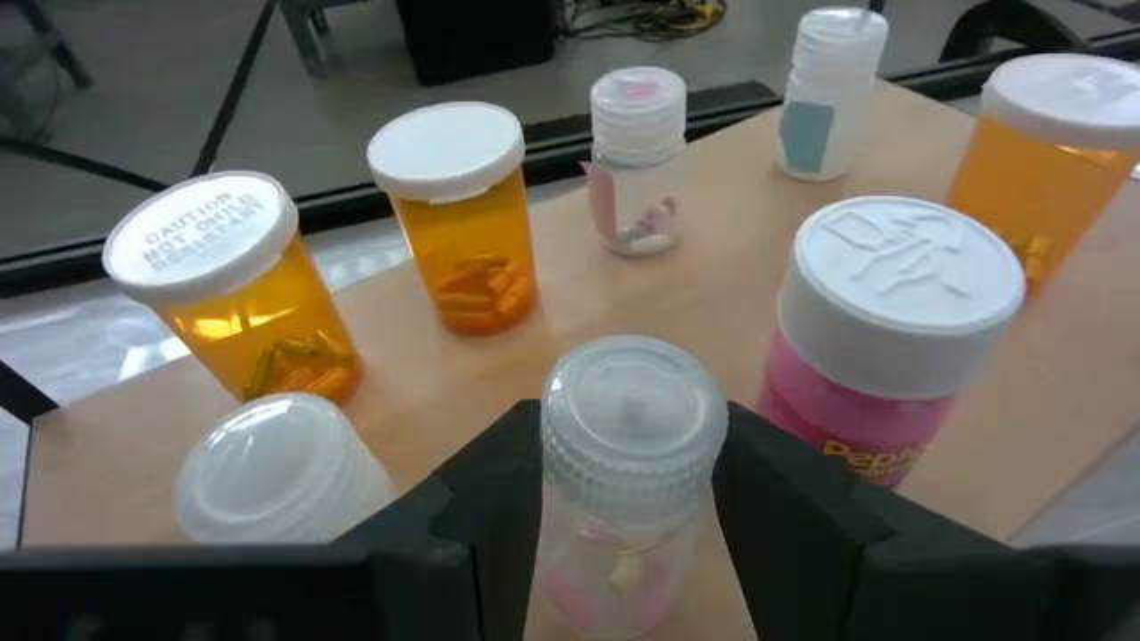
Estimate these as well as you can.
> Told to pick the object farther right in the photo, which should the robot choose: the orange medicine bottle at (446, 152) or the white cap at (903, 282)?
Options: the orange medicine bottle | the white cap
the white cap
> Assuming grippers parked at each side edge of the image and the closer one picks things up, will the right gripper pick up the white cap at (903, 282)?
Options: no | yes
yes
> Scanning upward from the bottom edge of the image, which of the white cap at (903, 282) or the orange medicine bottle at (446, 152) do you hit first?
Options: the white cap | the orange medicine bottle
the white cap
